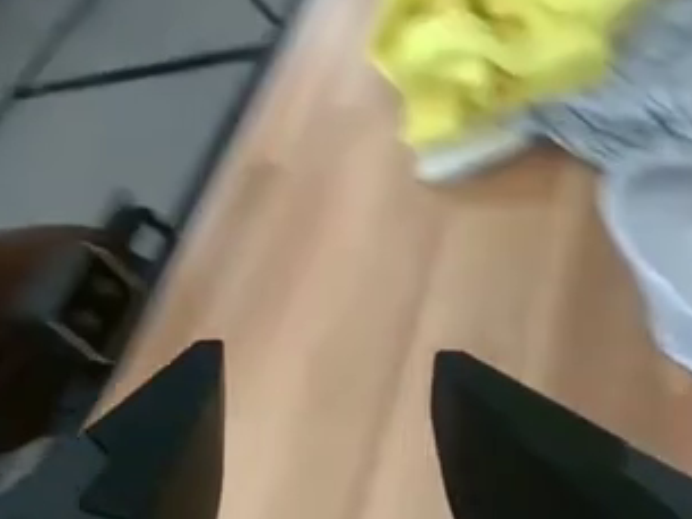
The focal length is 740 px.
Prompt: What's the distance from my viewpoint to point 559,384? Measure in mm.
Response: 256 mm

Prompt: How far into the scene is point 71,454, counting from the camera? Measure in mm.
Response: 68 mm

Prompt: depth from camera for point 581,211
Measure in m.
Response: 0.298 m

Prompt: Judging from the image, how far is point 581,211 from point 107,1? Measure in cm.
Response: 260.1 cm

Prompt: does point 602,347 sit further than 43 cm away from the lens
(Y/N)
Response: N

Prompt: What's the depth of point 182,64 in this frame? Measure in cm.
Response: 202.9 cm

